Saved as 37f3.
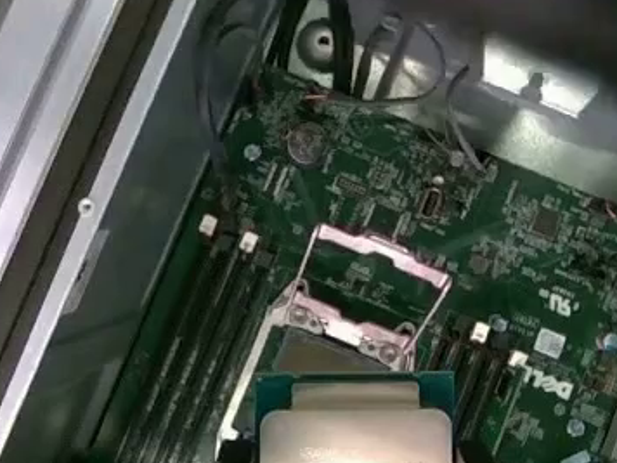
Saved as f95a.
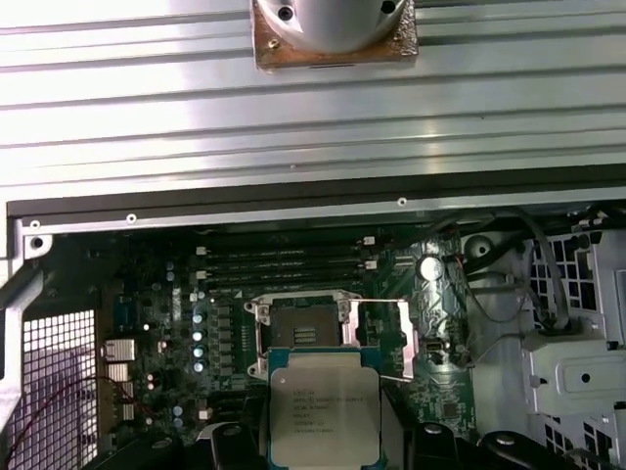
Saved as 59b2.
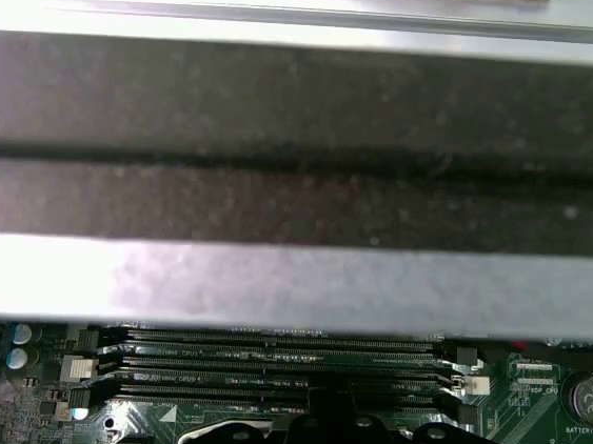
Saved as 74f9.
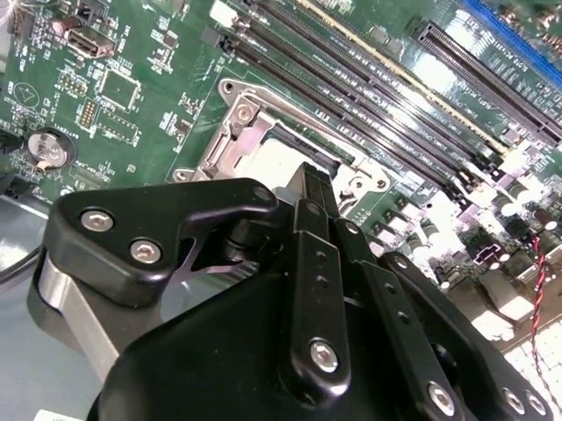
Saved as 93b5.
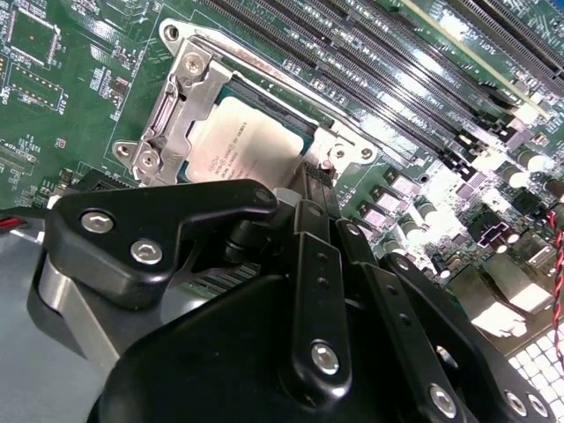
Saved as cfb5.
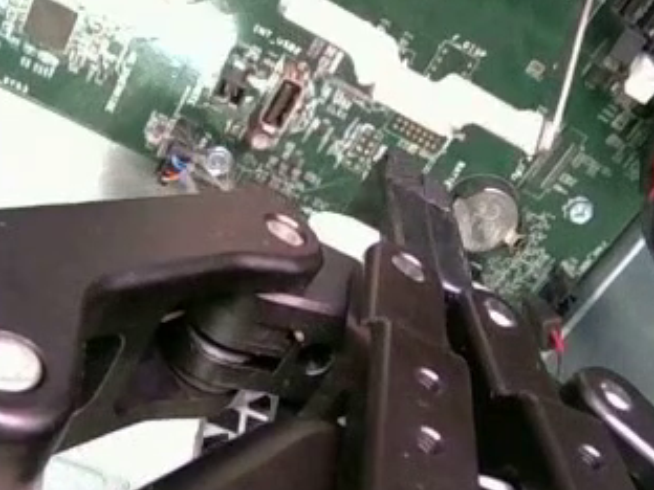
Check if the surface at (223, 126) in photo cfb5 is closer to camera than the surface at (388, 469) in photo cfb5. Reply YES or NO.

NO

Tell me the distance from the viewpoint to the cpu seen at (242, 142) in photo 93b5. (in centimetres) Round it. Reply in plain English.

That's 15 cm.

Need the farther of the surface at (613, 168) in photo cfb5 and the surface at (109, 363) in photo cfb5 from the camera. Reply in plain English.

The surface at (613, 168) in photo cfb5 is further away.

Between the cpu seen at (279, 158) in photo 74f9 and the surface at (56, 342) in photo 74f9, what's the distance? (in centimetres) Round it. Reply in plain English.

Just about 13 cm.

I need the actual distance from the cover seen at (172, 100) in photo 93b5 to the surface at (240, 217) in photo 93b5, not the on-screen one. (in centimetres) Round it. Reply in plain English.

Just about 7 cm.

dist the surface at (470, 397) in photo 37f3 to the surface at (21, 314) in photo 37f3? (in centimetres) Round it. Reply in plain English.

About 21 cm.

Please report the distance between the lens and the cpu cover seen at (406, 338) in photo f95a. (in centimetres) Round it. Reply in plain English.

29 cm.

